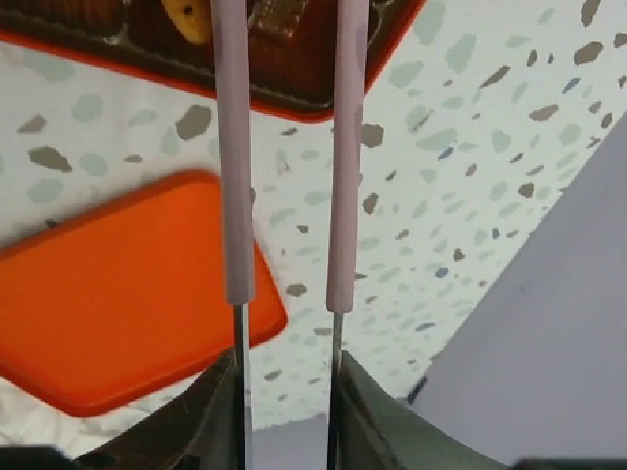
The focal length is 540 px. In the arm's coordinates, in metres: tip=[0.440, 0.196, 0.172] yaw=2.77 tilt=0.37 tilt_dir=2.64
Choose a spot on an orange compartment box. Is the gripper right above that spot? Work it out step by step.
Orange compartment box: pixel (93, 11)
Where the gripper would land: (165, 72)
Gap right in the image ≈ -0.023 m
Gap up in the image ≈ 0.051 m
Image right, in the arm's axes = (cos(yaw), sin(yaw)) = (cos(2.77), sin(2.77)) = (-0.932, 0.363)
Image up, in the arm's axes = (-sin(yaw), cos(yaw)) = (-0.363, -0.932)
Move = gap right × image right + gap up × image up = -0.023 × (-0.932, 0.363) + 0.051 × (-0.363, -0.932) = (0.003, -0.056) m
New position = tip + move = (0.440, 0.196) + (0.003, -0.056) = (0.443, 0.140) m
Length of the move = √(0.003² + (-0.056)²) = 0.056 m
Lined up (within 0.02 m)? 0.056 ≥ 0.02, so no
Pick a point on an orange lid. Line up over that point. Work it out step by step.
Orange lid: pixel (101, 311)
Where the gripper would land: (165, 72)
Gap right in the image ≈ -0.072 m
Gap up in the image ≈ -0.155 m
Image right, in the arm's axes = (cos(yaw), sin(yaw)) = (cos(2.77), sin(2.77)) = (-0.932, 0.363)
Image up, in the arm's axes = (-sin(yaw), cos(yaw)) = (-0.363, -0.932)
Move = gap right × image right + gap up × image up = -0.072 × (-0.932, 0.363) + (-0.155) × (-0.363, -0.932) = (0.123, 0.118) m
New position = tip + move = (0.440, 0.196) + (0.123, 0.118) = (0.563, 0.314) m
Length of the move = √(0.123² + 0.118²) = 0.170 m
Already lined up (within 0.02 m)? 0.170 ≥ 0.02, so no
